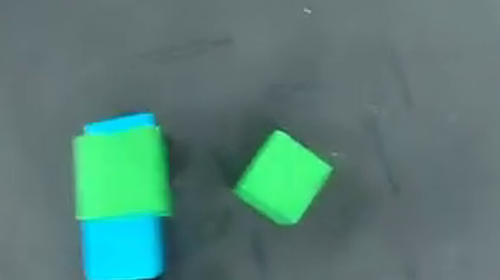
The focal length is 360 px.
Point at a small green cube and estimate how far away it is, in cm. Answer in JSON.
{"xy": [282, 180], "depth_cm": 14.9}
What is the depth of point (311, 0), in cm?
19.7
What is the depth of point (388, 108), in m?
0.185
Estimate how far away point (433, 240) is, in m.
0.173
